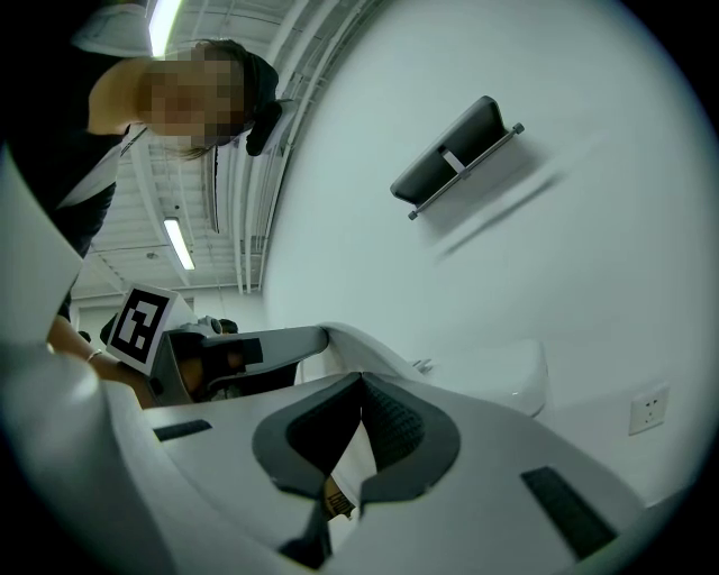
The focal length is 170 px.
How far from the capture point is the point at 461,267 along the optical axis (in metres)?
0.330

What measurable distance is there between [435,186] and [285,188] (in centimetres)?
164.6

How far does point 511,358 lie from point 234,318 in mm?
4159

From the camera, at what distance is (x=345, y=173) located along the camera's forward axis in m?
0.648

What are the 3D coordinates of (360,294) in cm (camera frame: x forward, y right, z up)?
(62.5, -0.2, -2.6)

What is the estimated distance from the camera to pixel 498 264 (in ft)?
0.880

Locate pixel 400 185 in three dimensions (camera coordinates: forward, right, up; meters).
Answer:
(0.333, 0.087, 0.225)

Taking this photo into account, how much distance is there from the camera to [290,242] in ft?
4.465

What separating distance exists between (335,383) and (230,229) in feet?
8.798

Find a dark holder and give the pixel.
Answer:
(455, 157)

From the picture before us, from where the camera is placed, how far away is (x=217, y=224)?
1747 millimetres

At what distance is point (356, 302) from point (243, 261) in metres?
2.922

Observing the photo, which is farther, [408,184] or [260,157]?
[260,157]

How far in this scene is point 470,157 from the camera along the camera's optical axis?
266mm

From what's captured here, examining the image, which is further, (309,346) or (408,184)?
(408,184)

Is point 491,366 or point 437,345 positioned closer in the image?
point 491,366

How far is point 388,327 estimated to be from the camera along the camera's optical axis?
0.518 metres

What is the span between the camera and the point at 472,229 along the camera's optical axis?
0.302m
